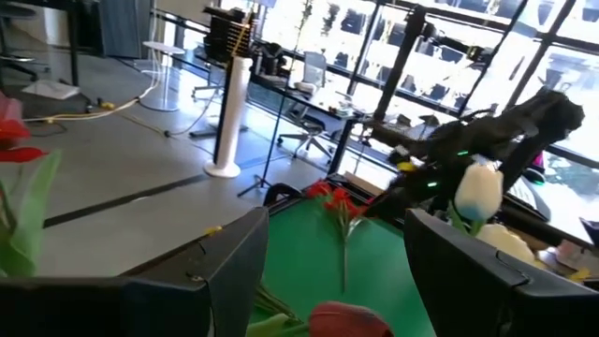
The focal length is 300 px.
the point at [480, 197] camera depth: 0.25 m
sensor-to-point at [255, 186] distance: 2.54 m
the point at [266, 171] or the point at [168, 111] in front: the point at [266, 171]
the point at [100, 214] distance from viewpoint: 1.73 m
distance between the point at [520, 160] and the point at [103, 269]: 1.67 m
estimated depth of the point at [103, 269]: 1.41 m
